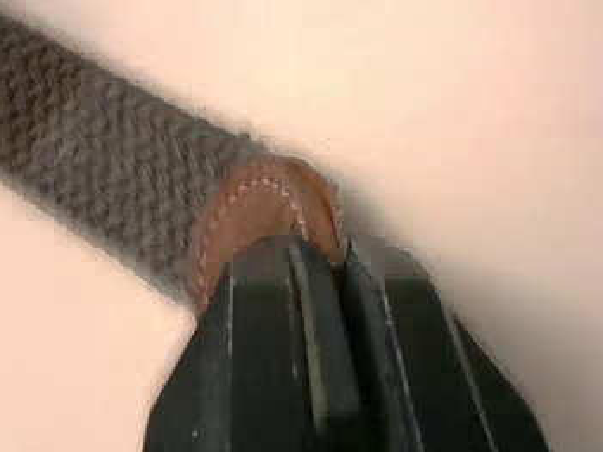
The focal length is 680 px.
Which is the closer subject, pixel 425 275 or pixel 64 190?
pixel 425 275

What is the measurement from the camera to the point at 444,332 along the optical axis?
69mm

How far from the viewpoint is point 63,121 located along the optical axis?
0.129 meters

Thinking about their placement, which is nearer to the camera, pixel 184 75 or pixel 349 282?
pixel 349 282

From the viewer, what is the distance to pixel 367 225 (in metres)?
0.106

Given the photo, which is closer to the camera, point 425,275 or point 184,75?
point 425,275

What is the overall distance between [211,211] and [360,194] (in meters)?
0.023

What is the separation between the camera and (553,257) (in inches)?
3.62

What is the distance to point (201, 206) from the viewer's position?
4.41 inches

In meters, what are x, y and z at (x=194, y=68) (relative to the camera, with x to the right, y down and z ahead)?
(-0.020, -0.029, 0.123)

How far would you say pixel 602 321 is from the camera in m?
0.088

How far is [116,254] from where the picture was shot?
11.8 cm

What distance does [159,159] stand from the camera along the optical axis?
11.8cm

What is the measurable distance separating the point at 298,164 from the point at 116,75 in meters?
0.051

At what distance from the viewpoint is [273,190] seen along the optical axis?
0.312 feet

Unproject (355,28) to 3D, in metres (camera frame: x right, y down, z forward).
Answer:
(0.008, -0.032, 0.109)

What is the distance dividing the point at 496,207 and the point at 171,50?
0.067m

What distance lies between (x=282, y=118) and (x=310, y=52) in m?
0.012

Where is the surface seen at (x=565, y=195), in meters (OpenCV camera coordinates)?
(0.035, -0.004, 0.092)

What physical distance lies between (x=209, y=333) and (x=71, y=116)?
0.243 feet
